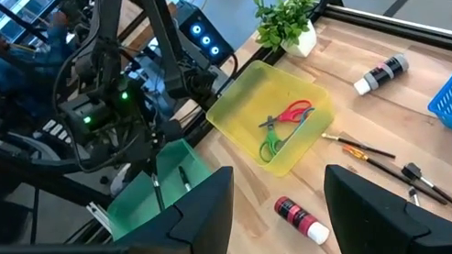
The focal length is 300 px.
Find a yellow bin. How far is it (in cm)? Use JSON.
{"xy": [265, 90], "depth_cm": 74.7}
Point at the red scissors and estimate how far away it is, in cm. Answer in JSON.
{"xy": [300, 105], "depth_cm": 64.7}
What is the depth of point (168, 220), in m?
0.07
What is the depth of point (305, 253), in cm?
47.1
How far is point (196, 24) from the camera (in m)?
2.29
